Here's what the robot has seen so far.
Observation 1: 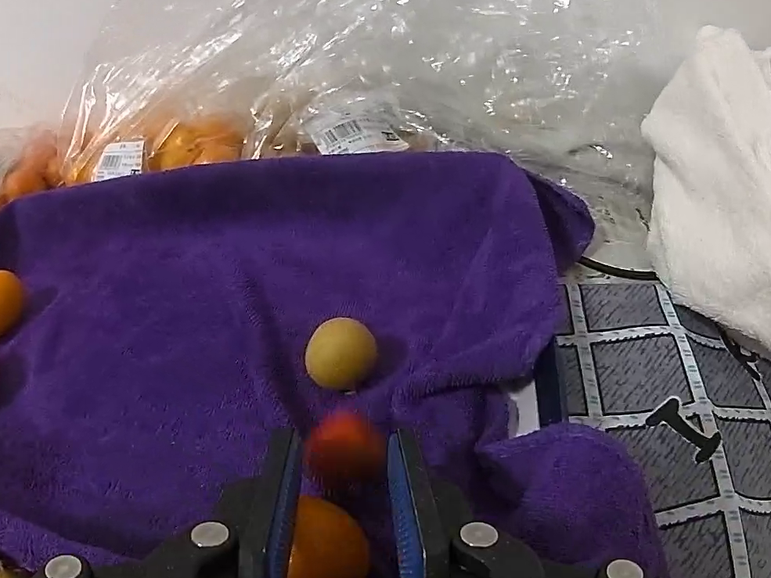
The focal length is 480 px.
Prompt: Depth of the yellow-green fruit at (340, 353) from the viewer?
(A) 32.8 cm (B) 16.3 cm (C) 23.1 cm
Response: B

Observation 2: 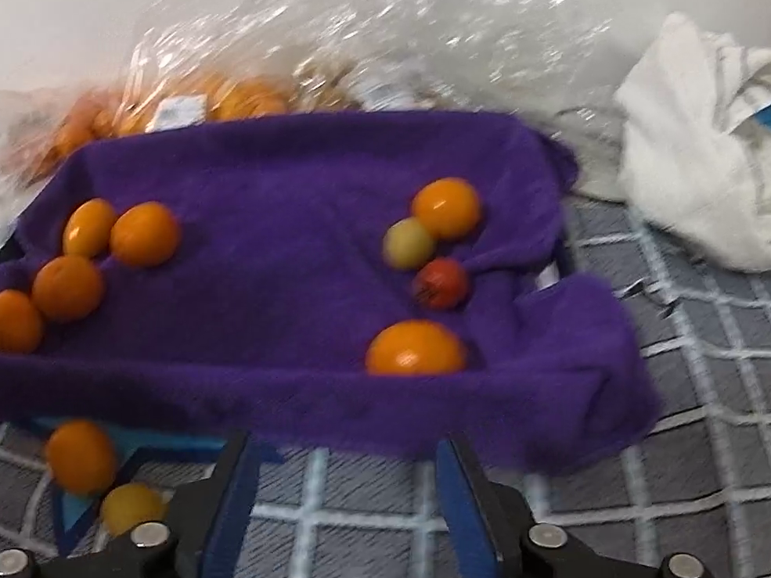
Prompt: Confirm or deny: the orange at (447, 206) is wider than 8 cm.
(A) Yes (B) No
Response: B

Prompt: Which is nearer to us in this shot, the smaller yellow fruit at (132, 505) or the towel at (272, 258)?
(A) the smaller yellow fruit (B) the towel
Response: A

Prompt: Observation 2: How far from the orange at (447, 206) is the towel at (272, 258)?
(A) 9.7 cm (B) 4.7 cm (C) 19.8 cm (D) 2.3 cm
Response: A

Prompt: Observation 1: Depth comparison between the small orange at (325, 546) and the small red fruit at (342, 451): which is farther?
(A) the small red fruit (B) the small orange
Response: A

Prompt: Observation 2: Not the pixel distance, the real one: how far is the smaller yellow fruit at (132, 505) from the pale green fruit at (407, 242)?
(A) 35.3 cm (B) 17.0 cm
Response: B

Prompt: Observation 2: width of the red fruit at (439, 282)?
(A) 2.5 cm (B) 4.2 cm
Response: A

